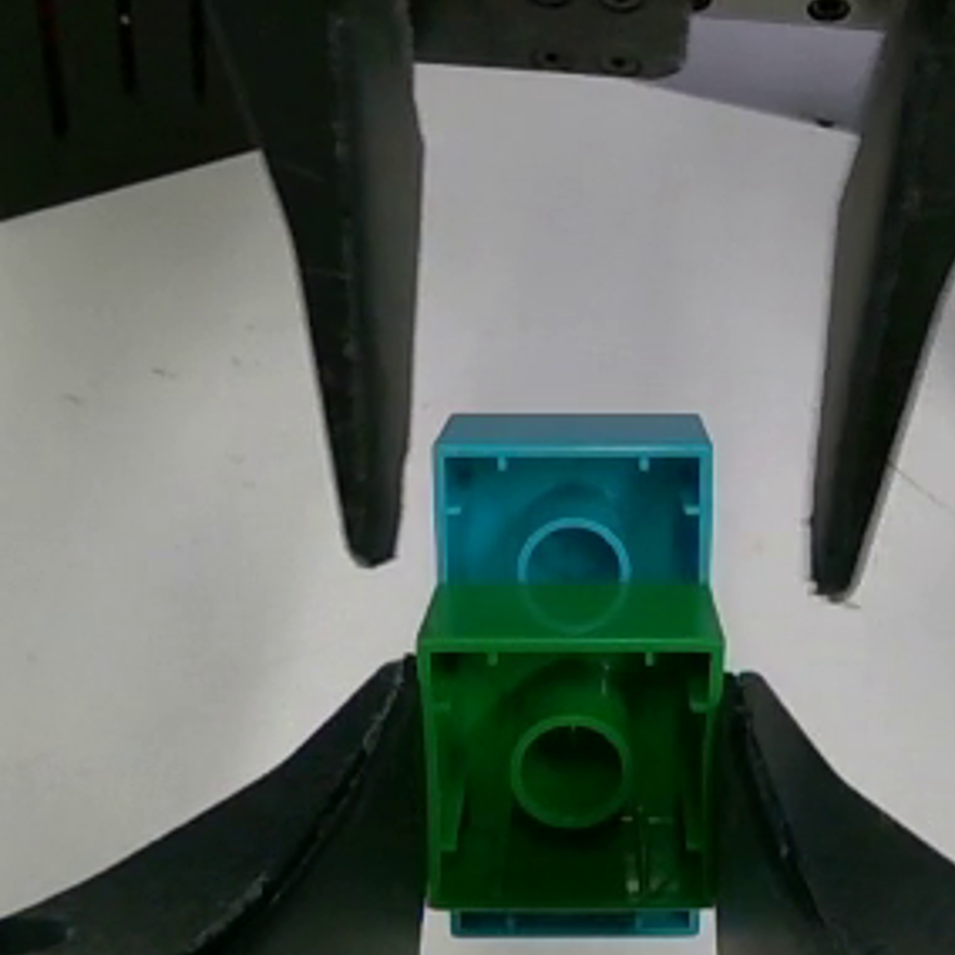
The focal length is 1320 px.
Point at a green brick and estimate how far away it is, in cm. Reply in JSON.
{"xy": [569, 697], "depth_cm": 13.7}
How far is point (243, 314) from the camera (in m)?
0.559
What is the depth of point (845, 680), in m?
0.523
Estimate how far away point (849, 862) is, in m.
0.091
